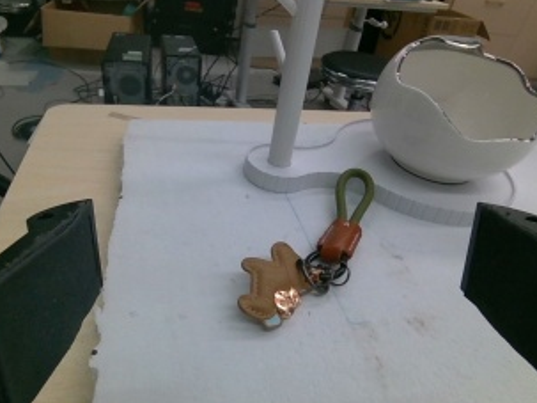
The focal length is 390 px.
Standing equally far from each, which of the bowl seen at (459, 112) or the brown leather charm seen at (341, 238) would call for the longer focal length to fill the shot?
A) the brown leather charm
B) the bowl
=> A)
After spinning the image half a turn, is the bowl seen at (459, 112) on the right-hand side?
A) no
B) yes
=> A)
